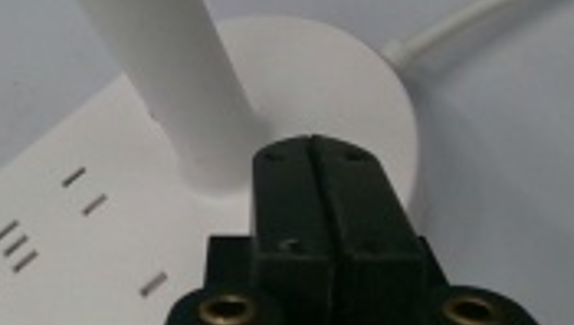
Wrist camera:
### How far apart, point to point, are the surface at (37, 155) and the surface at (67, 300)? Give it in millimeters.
49 mm.

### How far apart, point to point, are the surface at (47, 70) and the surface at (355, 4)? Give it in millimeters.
119 mm.

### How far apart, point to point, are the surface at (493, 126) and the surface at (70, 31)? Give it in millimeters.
163 mm.

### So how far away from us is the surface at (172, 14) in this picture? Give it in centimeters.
13.5 cm.

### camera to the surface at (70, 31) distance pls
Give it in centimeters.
27.5 cm.

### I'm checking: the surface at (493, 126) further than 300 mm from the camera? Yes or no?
No.

